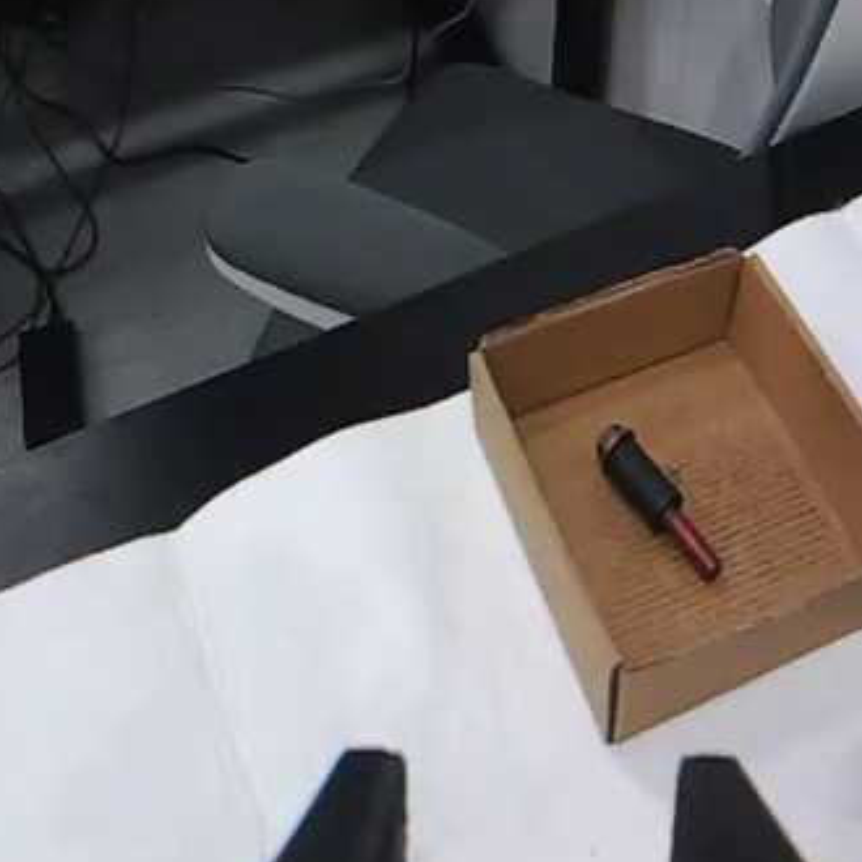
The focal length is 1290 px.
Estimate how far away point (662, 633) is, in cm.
50.2
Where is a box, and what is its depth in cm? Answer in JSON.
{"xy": [842, 589], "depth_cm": 48.6}
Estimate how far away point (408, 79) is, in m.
1.923
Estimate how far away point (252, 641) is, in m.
0.505
